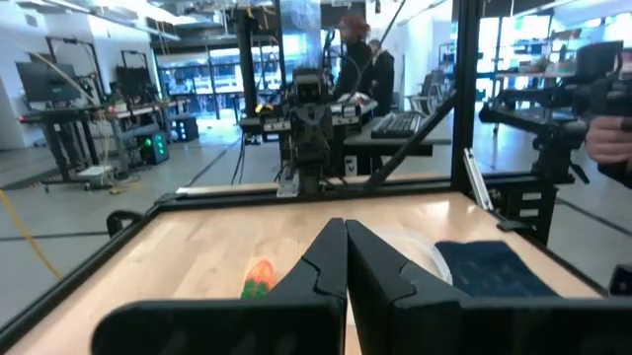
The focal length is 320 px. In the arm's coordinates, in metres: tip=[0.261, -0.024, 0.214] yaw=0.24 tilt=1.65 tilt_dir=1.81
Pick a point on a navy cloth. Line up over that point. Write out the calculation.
Navy cloth: pixel (490, 271)
Going straight down, the gripper lands: below the image
Gap right in the image ≈ 0.214 m
Gap up in the image ≈ 0.293 m
Image right, in the arm's axes = (cos(yaw), sin(yaw)) = (cos(0.24), sin(0.24)) = (0.971, 0.238)
Image up, in the arm's axes = (-sin(yaw), cos(yaw)) = (-0.238, 0.971)
Move = gap right * image right + gap up * image up = 0.214 * (0.971, 0.238) + 0.293 * (-0.238, 0.971) = (0.138, 0.335) m
Goal = tip + move = (0.261, -0.024) + (0.138, 0.335) = (0.399, 0.311) m
Distance to move = sqrt(0.138^2 + 0.335^2) = 0.362 m
Lined up to begin with (within 0.02 m)? 0.362 >= 0.02, so no
